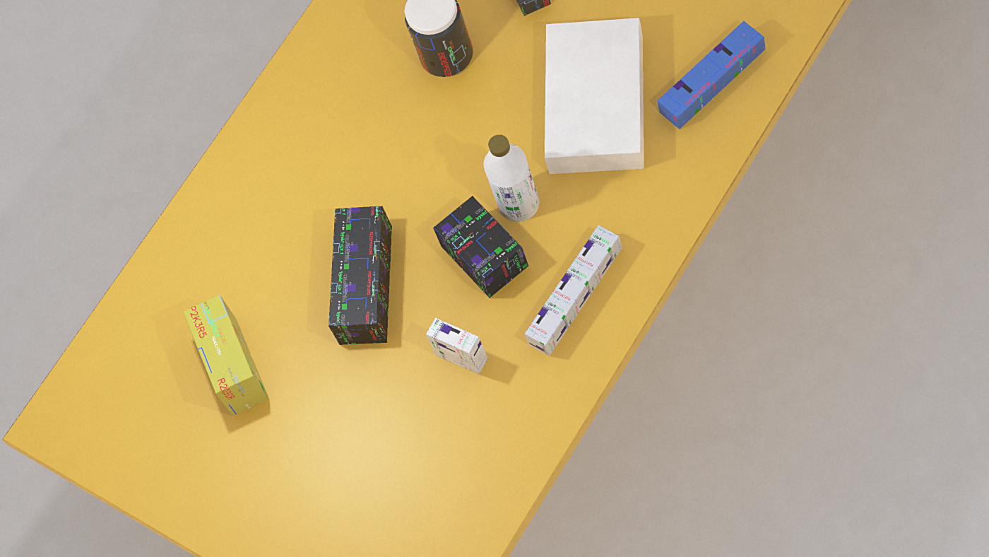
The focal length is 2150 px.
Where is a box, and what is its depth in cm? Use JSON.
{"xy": [573, 290], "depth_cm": 315.6}
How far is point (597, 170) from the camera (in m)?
3.278
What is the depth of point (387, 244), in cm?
325.8
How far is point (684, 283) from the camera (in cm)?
385.6
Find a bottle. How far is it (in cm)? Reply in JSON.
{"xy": [511, 179], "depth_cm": 314.4}
